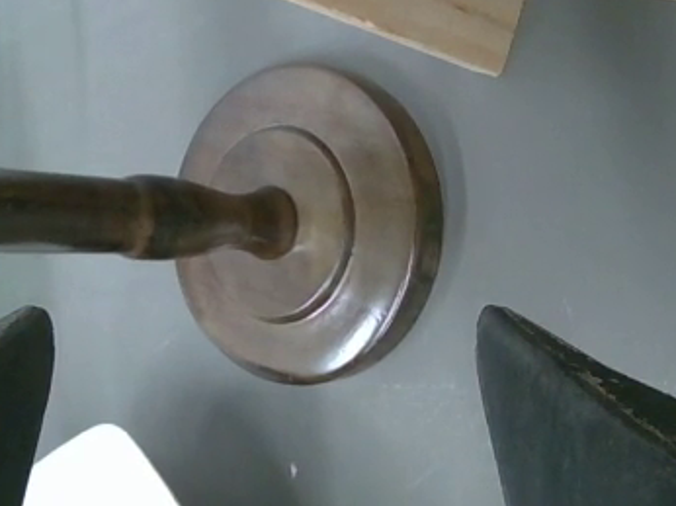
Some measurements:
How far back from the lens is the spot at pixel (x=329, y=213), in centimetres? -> 34.3
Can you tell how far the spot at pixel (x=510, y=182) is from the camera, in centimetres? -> 31.9
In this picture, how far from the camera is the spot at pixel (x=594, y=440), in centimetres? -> 9.9
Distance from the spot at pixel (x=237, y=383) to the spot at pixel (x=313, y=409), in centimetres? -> 5.3
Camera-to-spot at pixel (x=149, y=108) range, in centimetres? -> 45.5
